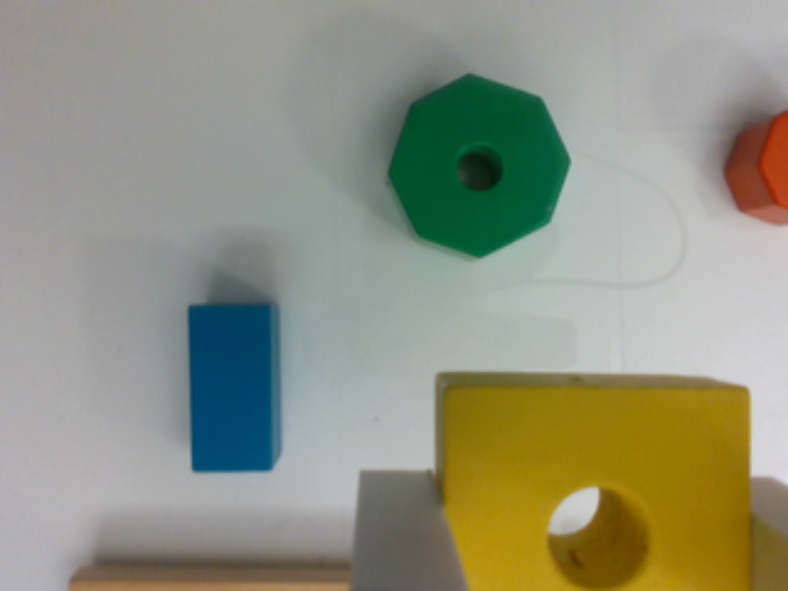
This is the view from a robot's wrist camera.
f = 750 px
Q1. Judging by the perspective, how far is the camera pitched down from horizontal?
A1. 88 deg

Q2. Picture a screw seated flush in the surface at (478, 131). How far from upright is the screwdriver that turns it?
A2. 1 deg

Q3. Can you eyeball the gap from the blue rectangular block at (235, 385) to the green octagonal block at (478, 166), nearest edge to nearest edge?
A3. 5.7cm

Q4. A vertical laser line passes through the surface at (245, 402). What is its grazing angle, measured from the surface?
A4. 88 deg

